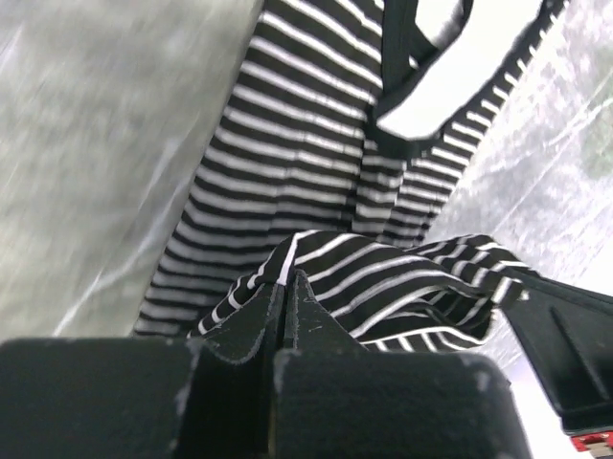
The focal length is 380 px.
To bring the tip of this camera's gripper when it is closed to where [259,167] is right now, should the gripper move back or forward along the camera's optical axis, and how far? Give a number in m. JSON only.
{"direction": "forward", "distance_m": 0.026}

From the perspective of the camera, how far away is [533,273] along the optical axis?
0.203 metres

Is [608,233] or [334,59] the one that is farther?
[608,233]

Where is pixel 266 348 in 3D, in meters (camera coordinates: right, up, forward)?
(-0.008, -0.023, 0.074)

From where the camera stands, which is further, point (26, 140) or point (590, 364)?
point (590, 364)

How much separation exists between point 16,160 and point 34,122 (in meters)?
0.015

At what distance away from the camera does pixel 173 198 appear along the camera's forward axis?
0.169 meters

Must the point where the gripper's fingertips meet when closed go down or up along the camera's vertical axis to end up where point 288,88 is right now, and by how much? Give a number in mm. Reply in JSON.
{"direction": "up", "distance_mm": 81}

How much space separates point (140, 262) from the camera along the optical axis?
17.5 centimetres

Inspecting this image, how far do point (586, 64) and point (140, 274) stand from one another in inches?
14.75

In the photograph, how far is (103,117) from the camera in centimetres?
13.8

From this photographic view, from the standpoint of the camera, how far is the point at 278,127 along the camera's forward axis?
0.561 feet

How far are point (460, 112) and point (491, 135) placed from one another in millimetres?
72

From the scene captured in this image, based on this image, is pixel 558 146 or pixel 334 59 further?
pixel 558 146

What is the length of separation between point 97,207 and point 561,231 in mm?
528

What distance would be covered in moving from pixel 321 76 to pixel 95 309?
0.151 metres

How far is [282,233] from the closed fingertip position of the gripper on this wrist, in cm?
5.9

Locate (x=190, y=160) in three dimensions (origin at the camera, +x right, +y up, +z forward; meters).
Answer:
(-0.050, 0.032, 0.164)

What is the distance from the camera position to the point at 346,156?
0.202m

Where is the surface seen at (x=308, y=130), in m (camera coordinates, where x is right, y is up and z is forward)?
(0.002, 0.049, 0.181)

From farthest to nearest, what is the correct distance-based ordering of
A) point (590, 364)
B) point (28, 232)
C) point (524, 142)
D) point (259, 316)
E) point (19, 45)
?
point (524, 142) → point (590, 364) → point (28, 232) → point (19, 45) → point (259, 316)

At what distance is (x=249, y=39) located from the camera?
6.00 inches

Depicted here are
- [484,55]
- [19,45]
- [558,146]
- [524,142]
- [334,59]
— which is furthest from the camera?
[558,146]

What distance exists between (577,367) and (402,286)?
0.119 m

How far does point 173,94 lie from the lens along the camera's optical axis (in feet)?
0.483

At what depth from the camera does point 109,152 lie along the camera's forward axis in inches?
5.70

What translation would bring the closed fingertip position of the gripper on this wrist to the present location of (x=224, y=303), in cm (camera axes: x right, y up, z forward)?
(-3.0, -1.4, 1.7)
